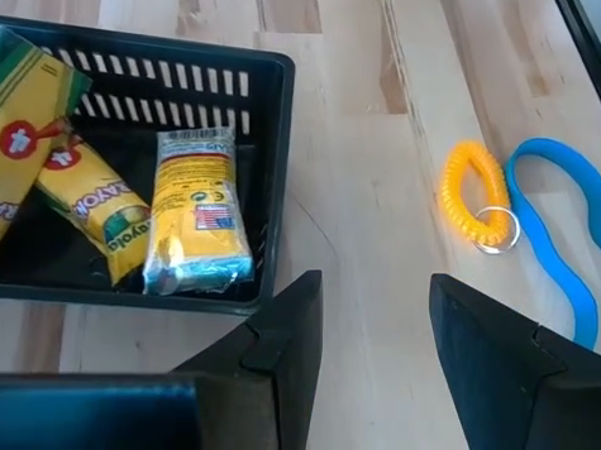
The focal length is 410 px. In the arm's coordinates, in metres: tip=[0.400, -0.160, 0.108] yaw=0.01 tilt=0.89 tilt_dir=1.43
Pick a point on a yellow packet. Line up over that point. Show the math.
Yellow packet: at (200, 258)
Where the gripper would land: (328, 365)
Error right in the image ~ -0.052 m
Error up in the image ~ 0.021 m
Image right, in the arm's axes = (cos(yaw), sin(yaw)) = (cos(0.01), sin(0.01)) = (1.000, 0.010)
Image up, in the arm's axes = (-sin(yaw), cos(yaw)) = (-0.010, 1.000)
Move = error right * image right + error up * image up = -0.052 * (1.000, 0.010) + 0.021 * (-0.010, 1.000) = (-0.052, 0.020) m
Target = tip + move = (0.400, -0.160) + (-0.052, 0.020) = (0.348, -0.140) m
Length of the move = sqrt((-0.052)**2 + 0.020**2) = 0.056 m
Lined up before moving (within 0.02 m)? 0.056 >= 0.02, so no
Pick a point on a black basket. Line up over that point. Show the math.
Black basket: at (172, 84)
Where the gripper would land: (328, 365)
Error right in the image ~ -0.081 m
Error up in the image ~ 0.110 m
Image right, in the arm's axes = (cos(yaw), sin(yaw)) = (cos(0.01), sin(0.01)) = (1.000, 0.010)
Image up, in the arm's axes = (-sin(yaw), cos(yaw)) = (-0.010, 1.000)
Move = error right * image right + error up * image up = -0.081 * (1.000, 0.010) + 0.110 * (-0.010, 1.000) = (-0.082, 0.109) m
Target = tip + move = (0.400, -0.160) + (-0.082, 0.109) = (0.318, -0.051) m
Length of the move = sqrt((-0.082)**2 + 0.109**2) = 0.136 m
Lined up before moving (within 0.02 m)? 0.136 >= 0.02, so no
